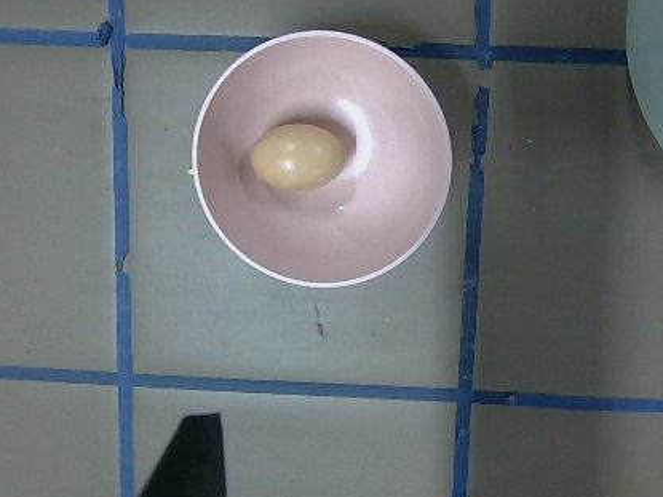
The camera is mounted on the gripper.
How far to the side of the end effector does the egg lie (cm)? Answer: 6.7 cm left
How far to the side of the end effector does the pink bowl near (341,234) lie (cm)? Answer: 4.2 cm left
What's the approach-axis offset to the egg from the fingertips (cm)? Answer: 29.9 cm
